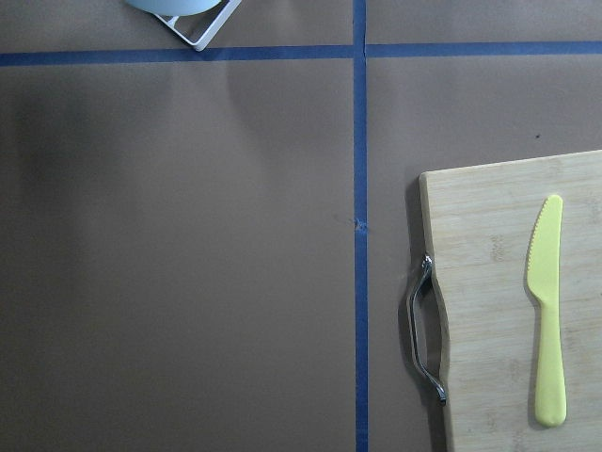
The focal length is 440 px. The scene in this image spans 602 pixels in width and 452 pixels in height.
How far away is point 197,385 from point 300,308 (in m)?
0.100

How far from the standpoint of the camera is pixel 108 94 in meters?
0.327

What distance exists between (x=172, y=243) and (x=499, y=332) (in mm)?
253

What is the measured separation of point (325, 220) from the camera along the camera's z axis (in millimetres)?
333

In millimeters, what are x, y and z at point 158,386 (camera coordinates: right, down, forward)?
(-110, 122, 337)

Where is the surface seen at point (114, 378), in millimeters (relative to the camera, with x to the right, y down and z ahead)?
(-144, 115, 336)

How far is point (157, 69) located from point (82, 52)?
0.189 feet

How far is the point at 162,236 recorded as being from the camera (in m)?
0.332

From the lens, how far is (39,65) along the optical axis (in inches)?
12.82

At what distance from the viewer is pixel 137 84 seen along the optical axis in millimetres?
327

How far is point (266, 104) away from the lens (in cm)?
32.8

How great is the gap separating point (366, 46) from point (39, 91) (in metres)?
0.247

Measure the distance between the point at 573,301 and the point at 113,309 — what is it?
344 millimetres

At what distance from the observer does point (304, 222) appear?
1.092 feet

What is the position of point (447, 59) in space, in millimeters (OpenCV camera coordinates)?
(109, -126, 327)

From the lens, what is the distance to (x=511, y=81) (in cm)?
32.8

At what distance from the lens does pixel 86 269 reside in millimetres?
332

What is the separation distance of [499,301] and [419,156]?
0.400 feet
